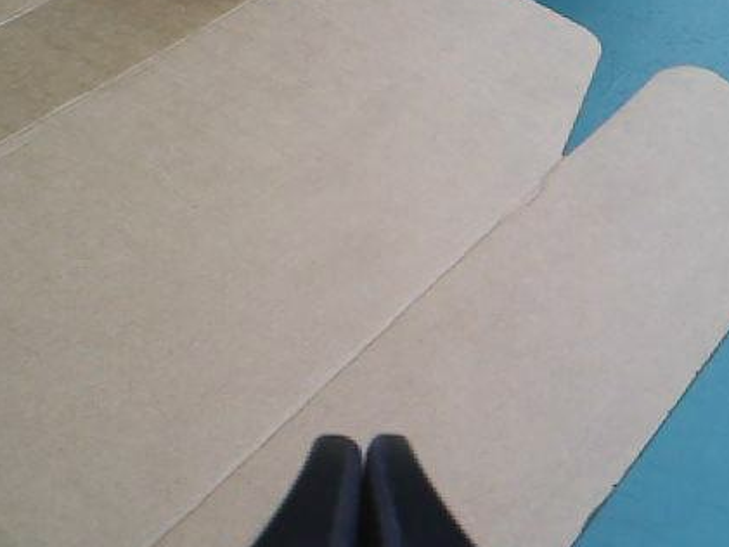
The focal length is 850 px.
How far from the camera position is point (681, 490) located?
29.2 centimetres

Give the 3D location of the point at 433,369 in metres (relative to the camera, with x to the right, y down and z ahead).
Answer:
(0.026, 0.036, 0.318)

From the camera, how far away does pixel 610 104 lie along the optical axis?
42.6 cm

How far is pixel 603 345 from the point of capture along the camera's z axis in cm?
33.0

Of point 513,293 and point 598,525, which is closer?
point 598,525

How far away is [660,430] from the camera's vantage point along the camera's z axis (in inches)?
12.06

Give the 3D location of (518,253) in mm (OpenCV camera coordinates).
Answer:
(64, -8, 358)

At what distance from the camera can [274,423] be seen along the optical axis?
0.972 ft

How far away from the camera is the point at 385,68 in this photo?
43.3cm

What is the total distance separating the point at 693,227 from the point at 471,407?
0.456 feet

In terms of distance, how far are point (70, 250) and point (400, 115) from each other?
16.6 cm

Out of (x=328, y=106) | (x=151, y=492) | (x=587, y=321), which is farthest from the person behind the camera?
(x=328, y=106)

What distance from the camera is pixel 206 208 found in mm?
359

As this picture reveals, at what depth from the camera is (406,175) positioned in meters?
0.383

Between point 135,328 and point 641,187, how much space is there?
228 millimetres

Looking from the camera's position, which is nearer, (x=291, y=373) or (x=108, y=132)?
(x=291, y=373)

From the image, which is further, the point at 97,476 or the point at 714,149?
the point at 714,149

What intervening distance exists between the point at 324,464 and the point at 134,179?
28.5 centimetres

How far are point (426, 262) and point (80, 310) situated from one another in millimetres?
137

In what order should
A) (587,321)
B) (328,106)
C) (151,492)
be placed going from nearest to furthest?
1. (151,492)
2. (587,321)
3. (328,106)

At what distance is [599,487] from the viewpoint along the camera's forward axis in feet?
0.954

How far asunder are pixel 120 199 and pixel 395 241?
0.117 meters

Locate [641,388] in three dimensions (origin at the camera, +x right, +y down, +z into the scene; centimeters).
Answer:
(10.2, 4.2, 31.8)
